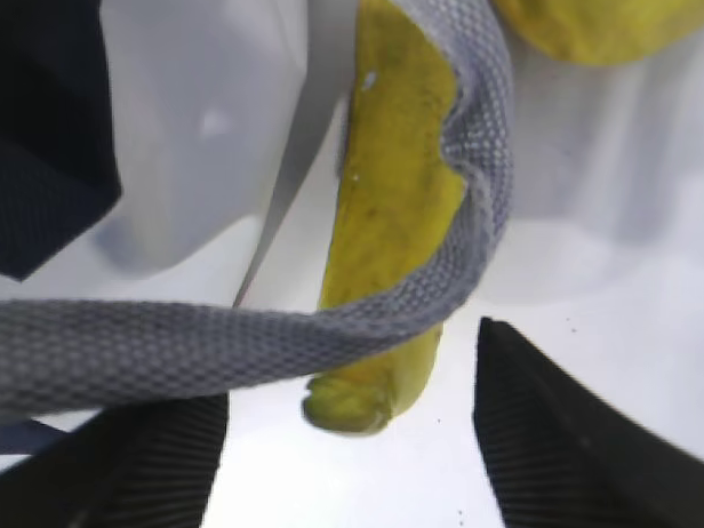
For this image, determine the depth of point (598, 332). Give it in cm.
about 18 cm
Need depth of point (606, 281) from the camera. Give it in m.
about 0.18 m
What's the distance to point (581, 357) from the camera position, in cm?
about 18 cm
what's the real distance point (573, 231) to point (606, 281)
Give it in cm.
about 2 cm
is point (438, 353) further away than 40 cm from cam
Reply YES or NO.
NO
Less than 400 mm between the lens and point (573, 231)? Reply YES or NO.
YES
